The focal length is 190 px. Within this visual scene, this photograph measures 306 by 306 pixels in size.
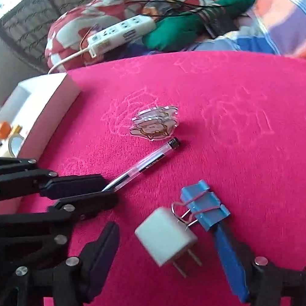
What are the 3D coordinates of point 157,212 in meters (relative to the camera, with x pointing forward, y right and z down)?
(0.109, 0.002, 0.035)

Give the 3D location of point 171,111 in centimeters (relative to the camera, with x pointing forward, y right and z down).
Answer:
(15.2, 1.5, -3.4)

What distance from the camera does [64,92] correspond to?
24.0cm

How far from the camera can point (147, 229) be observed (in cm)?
10.7

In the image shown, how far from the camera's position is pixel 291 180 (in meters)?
0.110

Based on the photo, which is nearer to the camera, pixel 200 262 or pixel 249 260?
pixel 249 260

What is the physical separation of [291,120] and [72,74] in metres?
0.359

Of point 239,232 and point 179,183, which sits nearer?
point 239,232

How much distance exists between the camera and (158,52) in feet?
1.002

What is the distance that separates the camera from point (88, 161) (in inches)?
7.60

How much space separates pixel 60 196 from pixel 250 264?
14.5 cm

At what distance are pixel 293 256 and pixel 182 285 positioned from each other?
0.082 metres

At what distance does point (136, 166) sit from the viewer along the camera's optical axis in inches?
6.37

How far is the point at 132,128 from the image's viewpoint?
161 mm

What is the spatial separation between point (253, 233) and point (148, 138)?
0.394 ft

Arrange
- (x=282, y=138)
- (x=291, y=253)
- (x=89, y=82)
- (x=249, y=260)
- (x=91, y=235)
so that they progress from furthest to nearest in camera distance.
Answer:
1. (x=89, y=82)
2. (x=91, y=235)
3. (x=282, y=138)
4. (x=291, y=253)
5. (x=249, y=260)

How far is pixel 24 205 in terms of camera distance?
21.0cm
